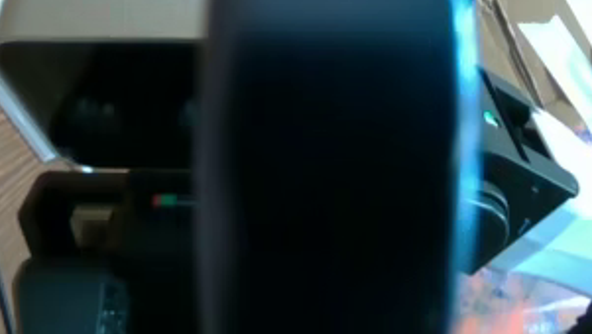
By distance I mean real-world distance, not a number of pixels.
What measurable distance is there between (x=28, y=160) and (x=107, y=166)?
471 mm

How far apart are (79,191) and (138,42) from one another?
0.220ft

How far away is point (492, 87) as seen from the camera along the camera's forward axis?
252mm

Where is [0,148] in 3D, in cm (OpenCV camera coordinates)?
(-24.8, -1.6, 53.9)

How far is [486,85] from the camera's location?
10.01 inches

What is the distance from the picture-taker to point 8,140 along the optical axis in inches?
21.64

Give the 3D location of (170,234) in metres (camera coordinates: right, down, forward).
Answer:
(-0.026, 0.014, 0.134)

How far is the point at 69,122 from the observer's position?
0.12 metres

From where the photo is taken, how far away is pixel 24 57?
0.10 m

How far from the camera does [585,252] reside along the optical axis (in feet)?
0.89

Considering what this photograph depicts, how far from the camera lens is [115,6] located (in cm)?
10.1

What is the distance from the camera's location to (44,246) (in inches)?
5.91

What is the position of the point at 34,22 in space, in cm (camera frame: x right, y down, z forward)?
(-4.1, -2.3, 10.1)

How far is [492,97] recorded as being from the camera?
0.815ft
